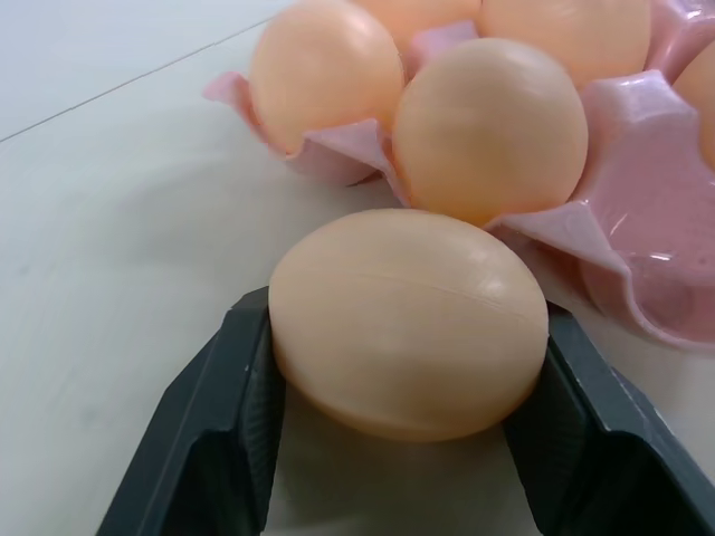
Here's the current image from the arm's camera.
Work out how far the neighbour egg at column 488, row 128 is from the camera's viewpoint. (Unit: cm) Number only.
8.1
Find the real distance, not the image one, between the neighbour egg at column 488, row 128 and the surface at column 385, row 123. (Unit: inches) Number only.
1.1
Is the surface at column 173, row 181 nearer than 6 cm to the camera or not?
No.
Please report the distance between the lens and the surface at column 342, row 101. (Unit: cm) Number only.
9.8
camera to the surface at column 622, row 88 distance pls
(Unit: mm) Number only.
93
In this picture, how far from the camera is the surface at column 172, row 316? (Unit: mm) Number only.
105
